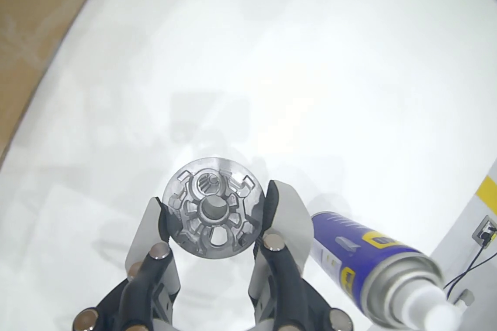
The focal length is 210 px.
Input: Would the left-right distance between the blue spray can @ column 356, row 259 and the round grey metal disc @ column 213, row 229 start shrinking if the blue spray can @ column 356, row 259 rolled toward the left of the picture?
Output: yes
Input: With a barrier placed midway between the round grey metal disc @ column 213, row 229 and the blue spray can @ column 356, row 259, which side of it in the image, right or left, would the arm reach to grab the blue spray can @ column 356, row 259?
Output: right
